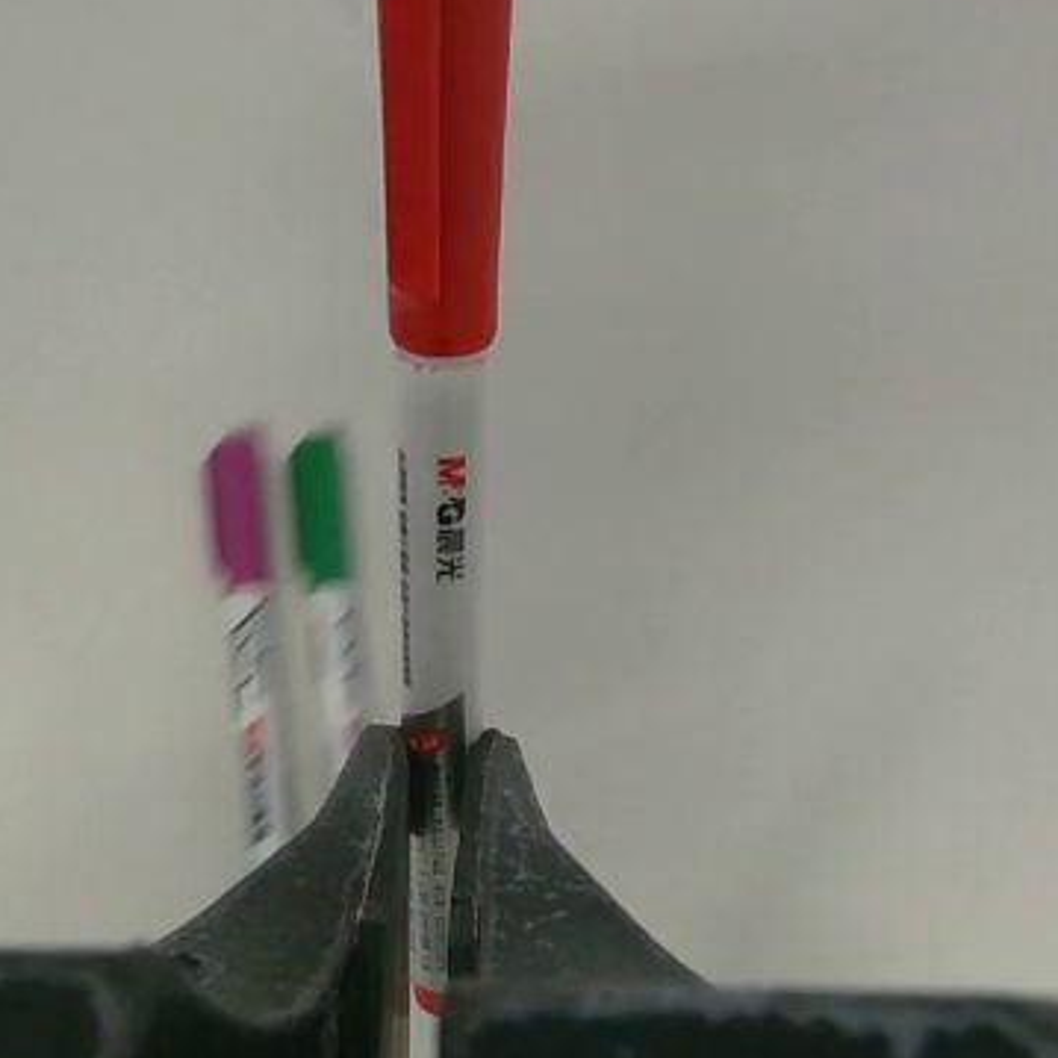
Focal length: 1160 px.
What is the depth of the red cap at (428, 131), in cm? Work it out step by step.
Physical span ≈ 1.0 cm
Endpoints: (384, 131), (502, 131)
Span in pixels = 502 - 384 = 118 px
Depth = focal length × physical span / span in pixels = 1160 × 1.0 / 118 = 9.8 cm
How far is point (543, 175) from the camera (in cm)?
34.5
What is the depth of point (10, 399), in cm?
30.9
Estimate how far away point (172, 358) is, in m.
0.317
